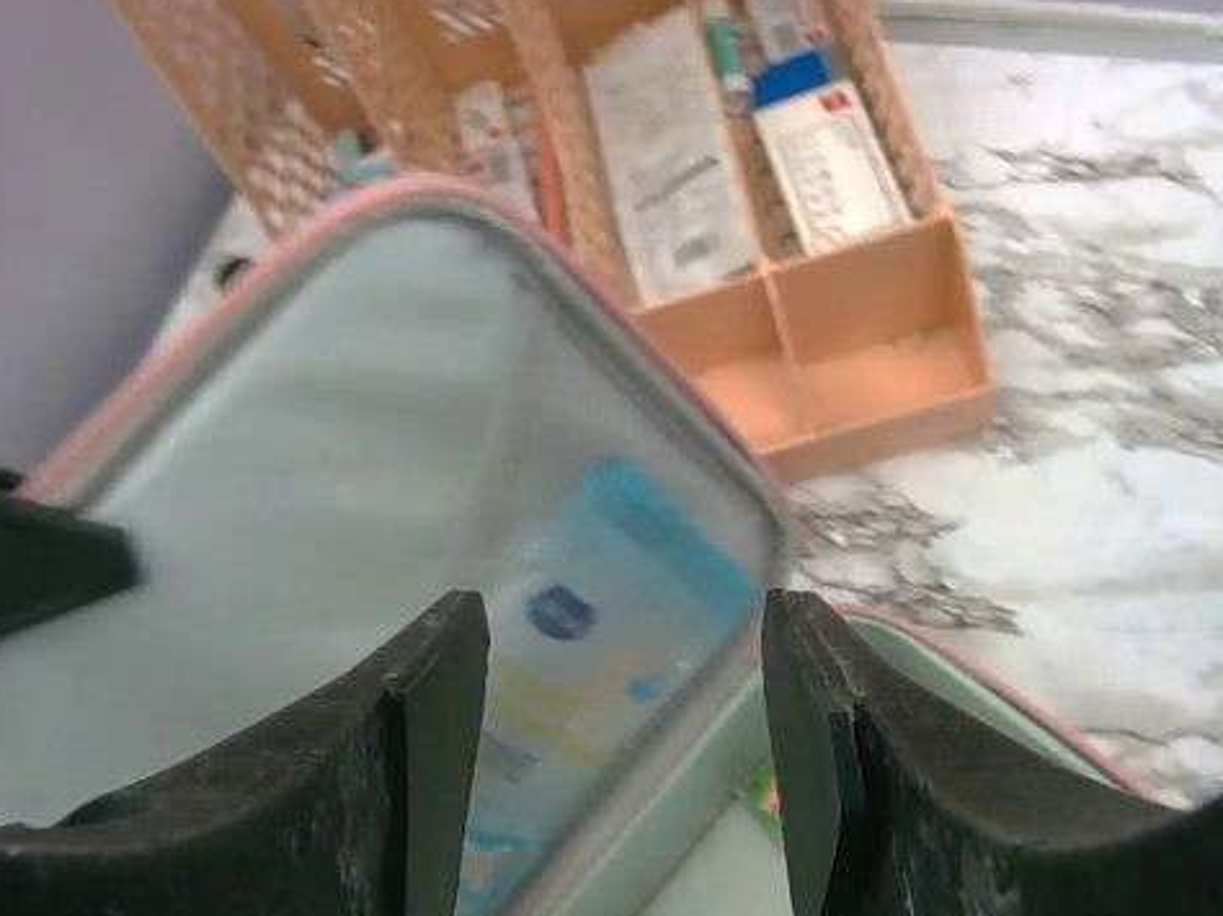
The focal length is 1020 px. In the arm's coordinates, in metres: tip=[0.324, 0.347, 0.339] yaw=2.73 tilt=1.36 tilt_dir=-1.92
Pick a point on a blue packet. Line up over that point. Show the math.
Blue packet: at (602, 623)
Spot straight below the gripper: (853, 857)
Error right in the picture ≈ -0.056 m
Error up in the picture ≈ 0.054 m
Picture right, in the arm's axes = (cos(yaw), sin(yaw)) = (cos(2.73), sin(2.73)) = (-0.916, 0.400)
Picture up, in the arm's axes = (-sin(yaw), cos(yaw)) = (-0.400, -0.916)
Move = error right × picture right + error up × picture up = -0.056 × (-0.916, 0.400) + 0.054 × (-0.400, -0.916) = (0.030, -0.072) m
New position = tip + move = (0.324, 0.347) + (0.030, -0.072) = (0.354, 0.275) m
Length of the move = √(0.030² + (-0.072)²) = 0.078 m
Already lined up (within 0.02 m)? 0.078 ≥ 0.02, so no
